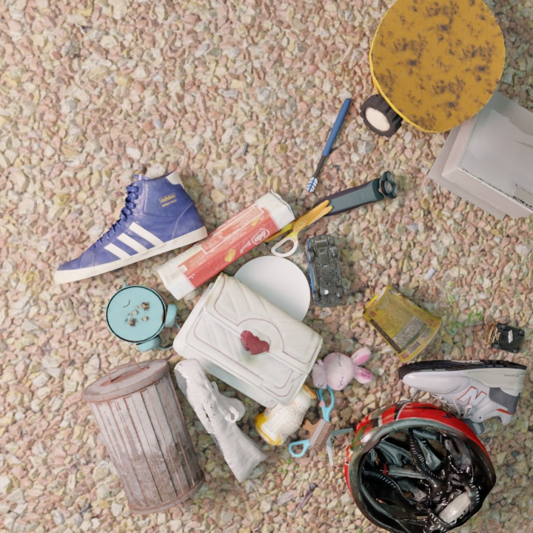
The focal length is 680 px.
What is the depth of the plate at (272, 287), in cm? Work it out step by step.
Edge pixels: (239, 267), (306, 313)
Actual span across the line of sight ≈ 13.3 cm
Span in pixels = √((306 - 239)² + (313 - 267)²) = 81 px
Distance = focal length · actual span / span in pixels = 680 · 13.3 / 81 = 111.7 cm
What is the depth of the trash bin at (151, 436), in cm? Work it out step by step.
Edge pixels: (119, 365), (178, 503)
Actual span across the line of sight ≈ 22.6 cm
Span in pixels = √((178 - 119)² + (503 - 365)²) = 150 px
Distance = focal length · actual span / span in pixels = 680 · 22.6 / 150 = 102.5 cm
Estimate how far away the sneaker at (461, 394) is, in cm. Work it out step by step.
Edge pixels: (398, 375), (526, 373)
Actual span across the line of sight ≈ 22.0 cm
Span in pixels = √((526 - 398)² + (375 - 373)²) = 128 px
Distance = focal length · actual span / span in pixels = 680 · 22.0 / 128 = 116.9 cm
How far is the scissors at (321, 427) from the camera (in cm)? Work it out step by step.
Edge pixels: (330, 388), (295, 457)
Actual span across the line of sight ≈ 12.9 cm
Span in pixels = √((330 - 295)² + (457 - 388)²) = 77 px
Distance = focal length · actual span / span in pixels = 680 · 12.9 / 77 = 113.9 cm
